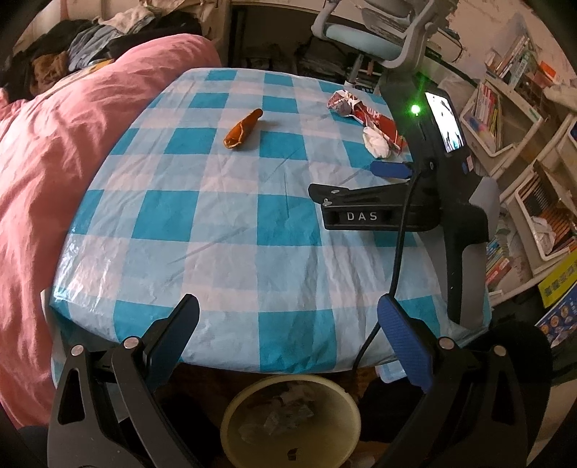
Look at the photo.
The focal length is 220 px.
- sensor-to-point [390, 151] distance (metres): 0.27
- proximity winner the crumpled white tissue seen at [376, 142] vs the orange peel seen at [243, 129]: orange peel
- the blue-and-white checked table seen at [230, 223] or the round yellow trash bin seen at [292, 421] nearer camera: blue-and-white checked table
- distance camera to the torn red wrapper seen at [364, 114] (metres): 0.28
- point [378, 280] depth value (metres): 0.18
